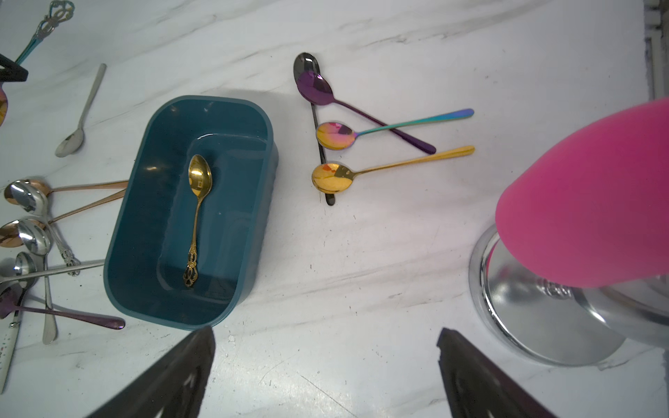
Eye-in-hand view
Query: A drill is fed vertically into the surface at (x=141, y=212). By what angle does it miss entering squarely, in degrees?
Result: 79
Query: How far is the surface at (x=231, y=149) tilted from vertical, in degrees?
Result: 88
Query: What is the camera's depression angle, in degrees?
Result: 77
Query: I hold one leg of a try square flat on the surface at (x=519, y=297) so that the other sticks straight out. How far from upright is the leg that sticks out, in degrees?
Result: 3
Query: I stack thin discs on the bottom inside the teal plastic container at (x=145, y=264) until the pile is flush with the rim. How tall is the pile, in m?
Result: 0.06
